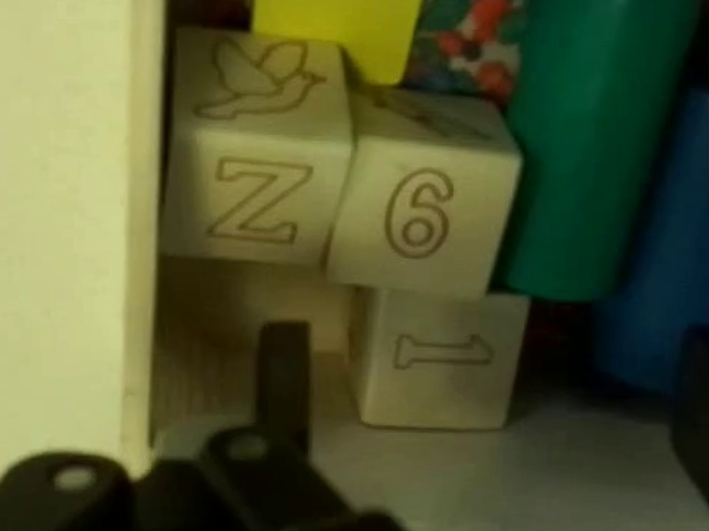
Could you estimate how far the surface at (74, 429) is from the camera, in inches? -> 9.3 inches
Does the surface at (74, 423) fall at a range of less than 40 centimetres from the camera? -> yes
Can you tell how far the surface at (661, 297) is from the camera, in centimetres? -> 20.7 centimetres
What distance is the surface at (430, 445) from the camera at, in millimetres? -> 209 millimetres
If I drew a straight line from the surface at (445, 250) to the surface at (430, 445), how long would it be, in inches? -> 1.6 inches
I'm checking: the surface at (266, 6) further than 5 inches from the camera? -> yes
